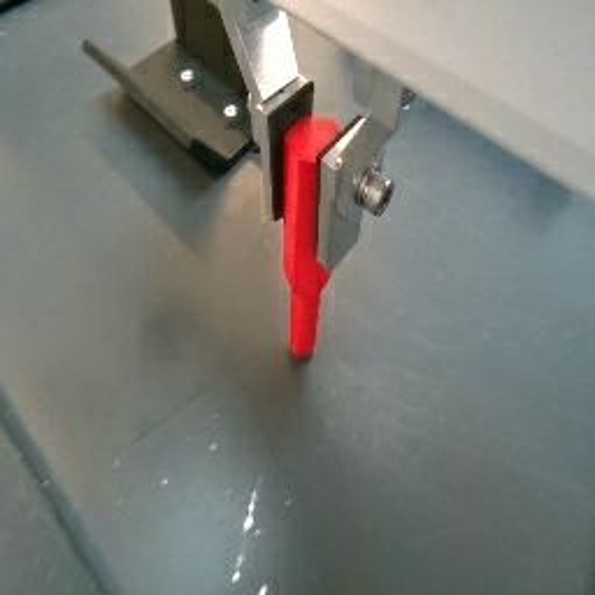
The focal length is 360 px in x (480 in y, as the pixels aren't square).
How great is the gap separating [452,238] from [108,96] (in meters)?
0.282

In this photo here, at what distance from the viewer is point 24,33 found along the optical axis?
0.328m

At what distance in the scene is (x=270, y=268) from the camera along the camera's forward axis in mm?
232

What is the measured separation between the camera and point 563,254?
9.62 inches

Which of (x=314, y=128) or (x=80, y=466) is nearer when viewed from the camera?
(x=314, y=128)

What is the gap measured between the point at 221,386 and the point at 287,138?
11.0 centimetres

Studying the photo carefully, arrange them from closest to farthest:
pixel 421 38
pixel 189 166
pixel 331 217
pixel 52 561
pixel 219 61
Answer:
pixel 421 38 < pixel 331 217 < pixel 52 561 < pixel 189 166 < pixel 219 61

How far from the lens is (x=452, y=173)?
0.894 feet

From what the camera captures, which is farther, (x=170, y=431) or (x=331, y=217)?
(x=170, y=431)

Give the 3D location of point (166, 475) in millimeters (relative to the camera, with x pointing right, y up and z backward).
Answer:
(-62, -67, -180)

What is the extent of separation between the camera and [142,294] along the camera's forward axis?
0.728ft

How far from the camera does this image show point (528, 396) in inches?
7.99

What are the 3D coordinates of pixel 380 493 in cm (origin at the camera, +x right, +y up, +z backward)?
(4.4, -7.4, -18.0)

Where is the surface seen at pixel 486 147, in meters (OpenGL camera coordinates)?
(0.156, 0.089, -0.286)

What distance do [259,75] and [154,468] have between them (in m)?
0.146

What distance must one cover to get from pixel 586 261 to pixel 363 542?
0.685 feet

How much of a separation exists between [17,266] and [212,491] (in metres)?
0.167

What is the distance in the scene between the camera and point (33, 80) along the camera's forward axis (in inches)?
11.87

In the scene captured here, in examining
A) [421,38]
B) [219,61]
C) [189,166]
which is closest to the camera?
[421,38]

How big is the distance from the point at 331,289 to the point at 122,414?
0.131 meters

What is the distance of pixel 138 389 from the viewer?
197 mm

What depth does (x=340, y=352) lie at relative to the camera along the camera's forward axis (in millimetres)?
210

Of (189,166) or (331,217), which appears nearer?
(331,217)
